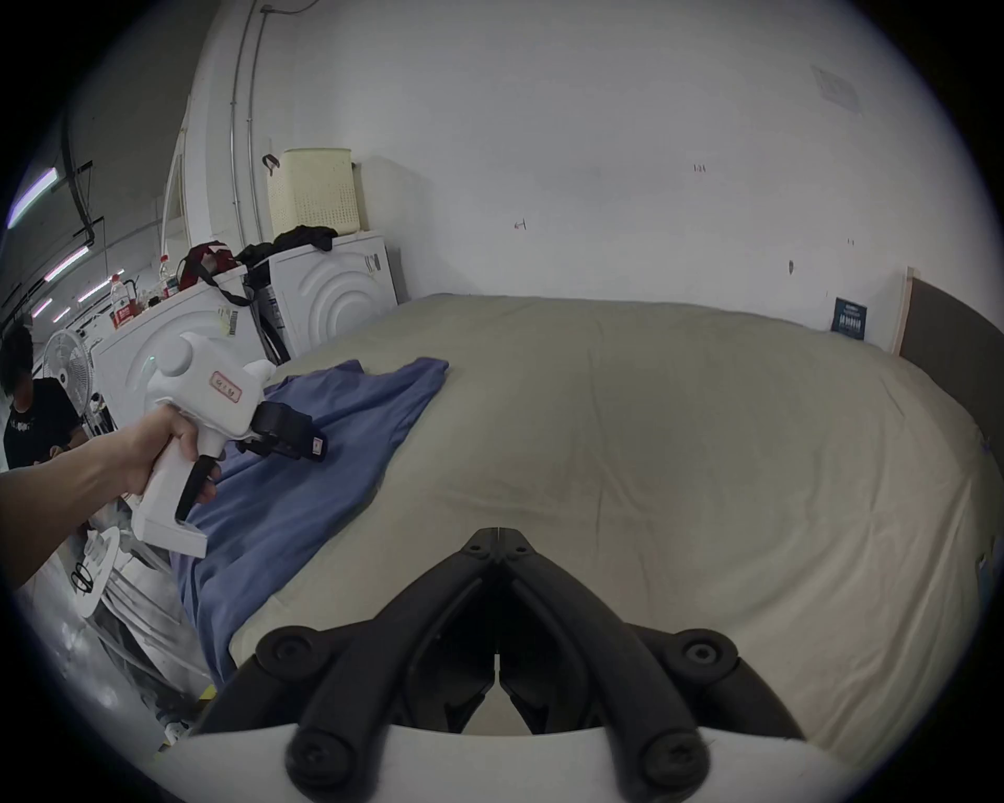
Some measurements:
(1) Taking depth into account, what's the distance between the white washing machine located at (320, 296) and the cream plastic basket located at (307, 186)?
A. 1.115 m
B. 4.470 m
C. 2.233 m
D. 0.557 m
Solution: D
